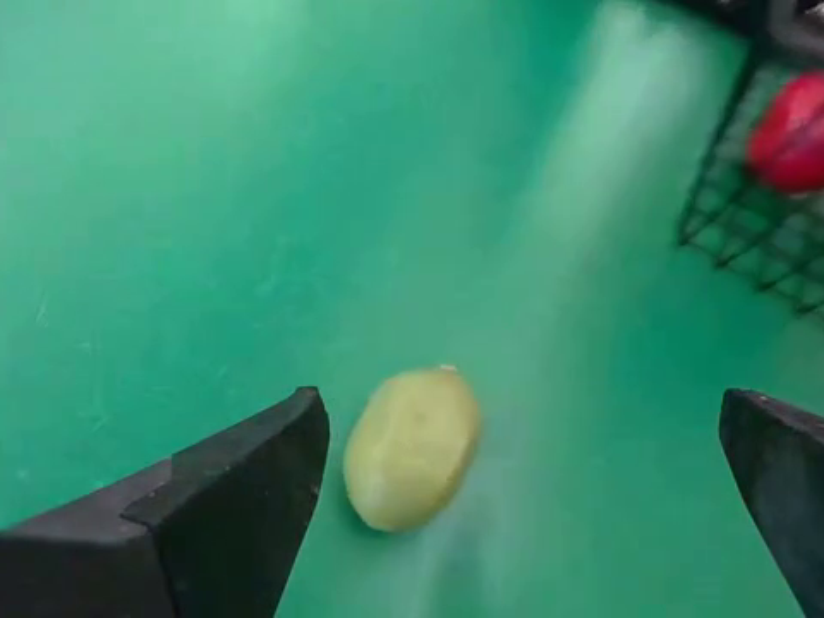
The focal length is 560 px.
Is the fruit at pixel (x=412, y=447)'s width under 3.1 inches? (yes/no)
yes
